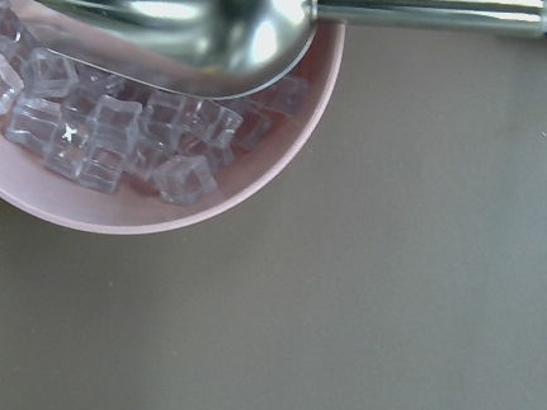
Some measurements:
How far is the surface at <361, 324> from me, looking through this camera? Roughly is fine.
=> approximately 369 millimeters
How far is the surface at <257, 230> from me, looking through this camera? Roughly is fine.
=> approximately 360 millimeters
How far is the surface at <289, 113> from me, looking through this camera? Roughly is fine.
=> approximately 288 millimeters
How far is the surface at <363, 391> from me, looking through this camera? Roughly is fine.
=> approximately 371 millimeters
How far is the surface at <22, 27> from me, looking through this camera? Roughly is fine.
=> approximately 277 millimeters
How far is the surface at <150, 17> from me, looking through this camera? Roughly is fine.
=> approximately 240 millimeters
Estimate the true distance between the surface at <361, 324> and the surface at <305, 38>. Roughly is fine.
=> approximately 188 millimeters
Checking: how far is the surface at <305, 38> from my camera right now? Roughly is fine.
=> approximately 259 millimeters
